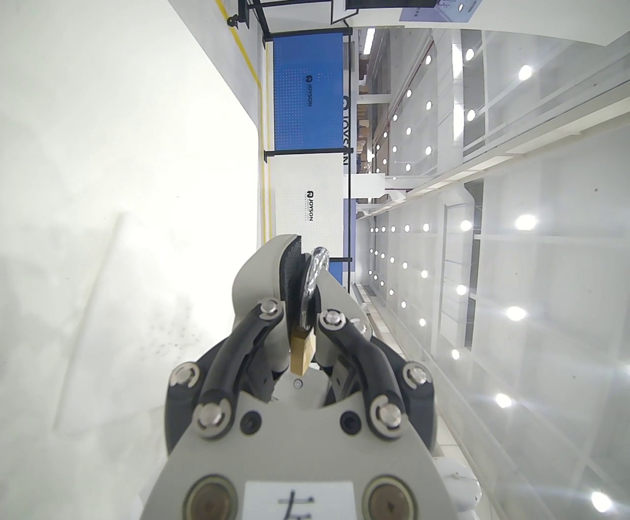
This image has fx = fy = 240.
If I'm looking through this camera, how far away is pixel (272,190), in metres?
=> 3.239 m.
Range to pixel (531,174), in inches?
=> 125.4 in.
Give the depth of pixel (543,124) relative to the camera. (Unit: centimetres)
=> 270.0 cm.
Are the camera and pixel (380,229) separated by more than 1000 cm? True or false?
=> False.
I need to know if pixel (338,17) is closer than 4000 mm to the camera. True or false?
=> True.
